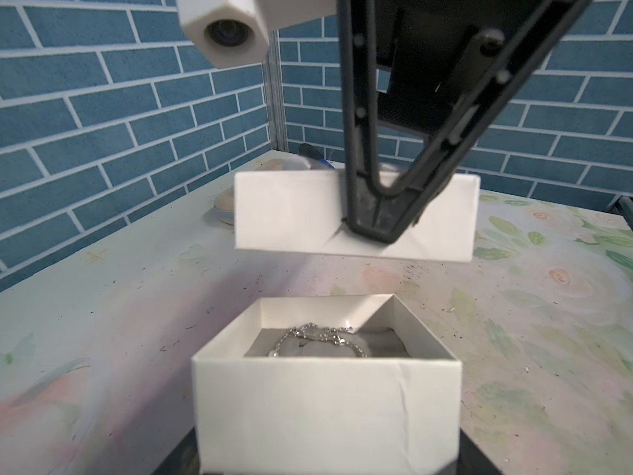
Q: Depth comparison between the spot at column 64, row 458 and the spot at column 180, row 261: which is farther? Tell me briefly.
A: The spot at column 180, row 261, by depth.
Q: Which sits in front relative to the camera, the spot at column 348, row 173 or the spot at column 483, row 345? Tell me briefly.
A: Closer: the spot at column 348, row 173
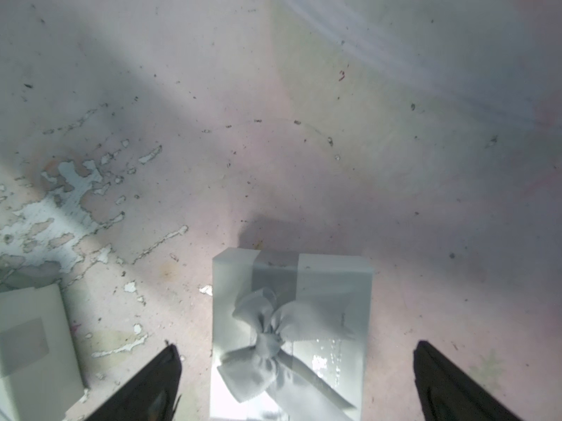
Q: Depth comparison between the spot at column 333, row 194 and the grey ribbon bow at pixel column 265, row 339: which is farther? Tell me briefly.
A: The spot at column 333, row 194, by depth.
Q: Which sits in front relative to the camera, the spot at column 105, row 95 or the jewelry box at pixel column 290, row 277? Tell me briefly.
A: Closer: the jewelry box at pixel column 290, row 277
